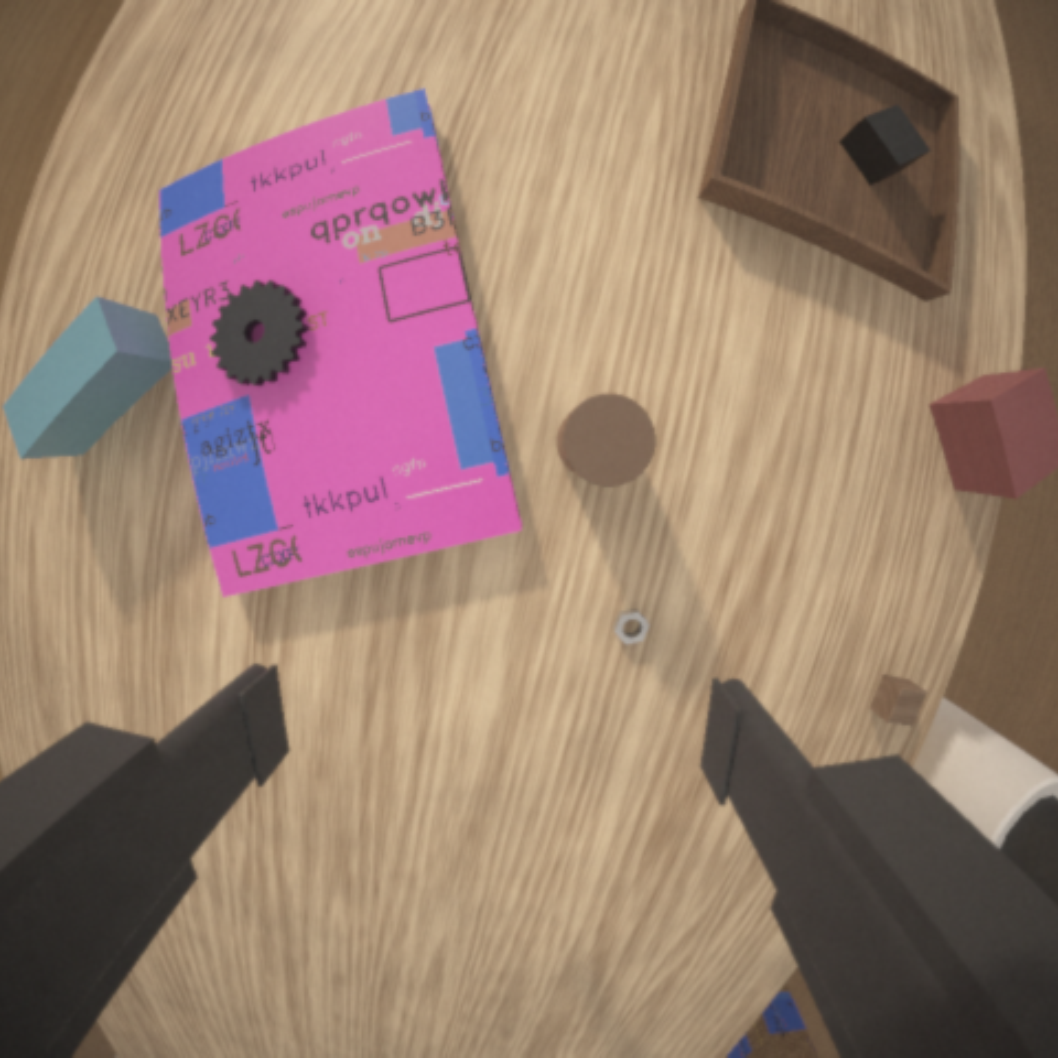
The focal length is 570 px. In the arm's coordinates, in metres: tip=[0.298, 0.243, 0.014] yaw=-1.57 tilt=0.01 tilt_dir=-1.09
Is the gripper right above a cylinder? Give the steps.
Cylinder: pixel (607, 439)
Going straight down, the gripper lands at: (509, 598)
Gap right in the picture: about 0.032 m
Gap up in the picture: about 0.065 m
Picture right, in the arm's axes = (cos(yaw), sin(yaw)) = (cos(-1.57), sin(-1.57)) = (0.001, -1.000)
Picture up, in the arm's axes = (-sin(yaw), cos(yaw)) = (1.000, 0.001)
Move = gap right * picture right + gap up * picture up = 0.032 * (0.001, -1.000) + 0.065 * (1.000, 0.001) = (0.065, -0.032) m
Goal = tip + move = (0.298, 0.243) + (0.065, -0.032) = (0.363, 0.211) m
Distance to move = sqrt(0.065^2 + (-0.032)^2) = 0.072 m
Lined up (within 0.02 m)? 0.072 >= 0.02, so no
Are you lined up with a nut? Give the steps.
Nut: pixel (631, 635)
Going straight down, the gripper lands at: (509, 598)
Gap right in the picture: about 0.052 m
Gap up in the picture: about -0.015 m
Picture right, in the arm's axes = (cos(yaw), sin(yaw)) = (cos(-1.57), sin(-1.57)) = (0.001, -1.000)
Picture up, in the arm's axes = (-sin(yaw), cos(yaw)) = (1.000, 0.001)
Move = gap right * picture right + gap up * picture up = 0.052 * (0.001, -1.000) + (-0.015) * (1.000, 0.001) = (-0.015, -0.052) m
Goal = tip + move = (0.298, 0.243) + (-0.015, -0.052) = (0.283, 0.191) m
Distance to move = sqrt((-0.015)^2 + (-0.052)^2) = 0.054 m
Lined up (within 0.02 m)? 0.054 >= 0.02, so no
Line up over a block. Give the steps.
Block: pixel (898, 699)
Going straight down, the gripper lands at: (509, 598)
Gap right in the picture: about 0.185 m
Gap up in the picture: about -0.048 m
Picture right, in the arm's axes = (cos(yaw), sin(yaw)) = (cos(-1.57), sin(-1.57)) = (0.001, -1.000)
Picture up, in the arm's axes = (-sin(yaw), cos(yaw)) = (1.000, 0.001)
Move = gap right * picture right + gap up * picture up = 0.185 * (0.001, -1.000) + (-0.048) * (1.000, 0.001) = (-0.048, -0.185) m
Goal = tip + move = (0.298, 0.243) + (-0.048, -0.185) = (0.250, 0.058) m
Distance to move = sqrt((-0.048)^2 + (-0.185)^2) = 0.191 m
Lined up before the move (within 0.02 m)? 0.191 >= 0.02, so no
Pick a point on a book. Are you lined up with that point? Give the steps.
Book: pixel (366, 364)
Going straight down, the gripper lands at: (509, 598)
Gap right in the picture: about -0.056 m
Gap up in the picture: about 0.094 m
Picture right, in the arm's axes = (cos(yaw), sin(yaw)) = (cos(-1.57), sin(-1.57)) = (0.001, -1.000)
Picture up, in the arm's axes = (-sin(yaw), cos(yaw)) = (1.000, 0.001)
Move = gap right * picture right + gap up * picture up = -0.056 * (0.001, -1.000) + 0.094 * (1.000, 0.001) = (0.094, 0.056) m
Goal = tip + move = (0.298, 0.243) + (0.094, 0.056) = (0.392, 0.299) m
Distance to move = sqrt(0.094^2 + 0.056^2) = 0.109 m
Lined up (within 0.02 m)? 0.109 >= 0.02, so no
